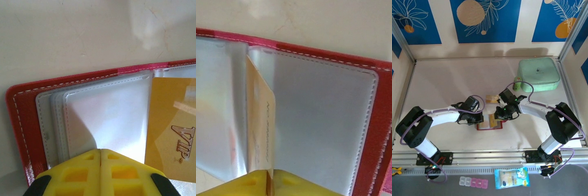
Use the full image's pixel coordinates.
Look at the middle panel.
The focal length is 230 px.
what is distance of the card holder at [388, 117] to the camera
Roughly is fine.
10 centimetres
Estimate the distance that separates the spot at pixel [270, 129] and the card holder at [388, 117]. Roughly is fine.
5 centimetres
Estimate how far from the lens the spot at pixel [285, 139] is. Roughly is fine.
13 centimetres
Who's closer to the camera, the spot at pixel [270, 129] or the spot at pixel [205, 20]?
the spot at pixel [270, 129]
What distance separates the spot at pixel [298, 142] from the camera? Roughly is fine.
12 centimetres
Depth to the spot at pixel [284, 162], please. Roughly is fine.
13 centimetres
